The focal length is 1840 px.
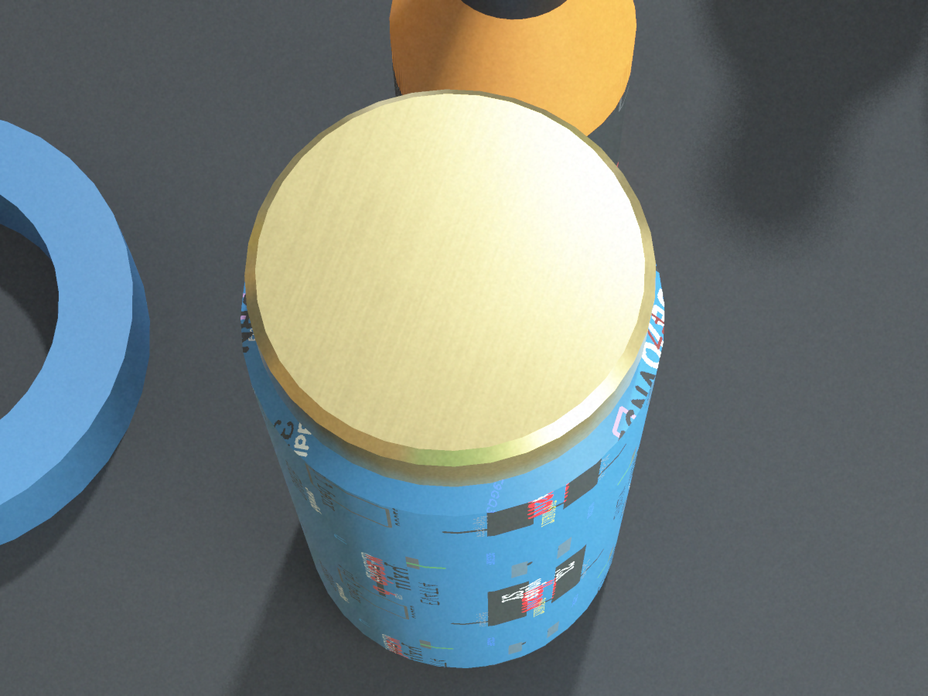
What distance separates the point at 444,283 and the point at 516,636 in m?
0.126

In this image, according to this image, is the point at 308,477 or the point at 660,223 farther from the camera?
the point at 660,223

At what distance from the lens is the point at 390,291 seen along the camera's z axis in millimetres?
303

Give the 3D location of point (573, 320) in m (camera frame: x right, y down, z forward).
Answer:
(0.018, -0.004, 0.301)

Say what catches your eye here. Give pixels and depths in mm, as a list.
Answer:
- jar (455, 366): 298 mm

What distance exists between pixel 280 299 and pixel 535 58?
0.100 metres

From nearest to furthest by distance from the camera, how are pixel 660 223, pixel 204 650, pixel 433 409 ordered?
pixel 433 409, pixel 204 650, pixel 660 223

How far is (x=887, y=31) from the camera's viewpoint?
0.494 m

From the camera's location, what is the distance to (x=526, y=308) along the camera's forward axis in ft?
0.989

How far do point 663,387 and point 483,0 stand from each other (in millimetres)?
131

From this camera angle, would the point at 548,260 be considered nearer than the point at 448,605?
Yes

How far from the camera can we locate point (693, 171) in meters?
0.479

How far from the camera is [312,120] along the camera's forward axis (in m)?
0.486

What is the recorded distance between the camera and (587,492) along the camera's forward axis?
326 millimetres

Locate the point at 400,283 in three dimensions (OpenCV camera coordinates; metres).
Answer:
(-0.010, -0.011, 0.303)

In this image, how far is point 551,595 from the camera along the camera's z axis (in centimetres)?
38.3

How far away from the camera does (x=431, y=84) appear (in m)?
0.386

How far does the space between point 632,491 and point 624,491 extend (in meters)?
0.081
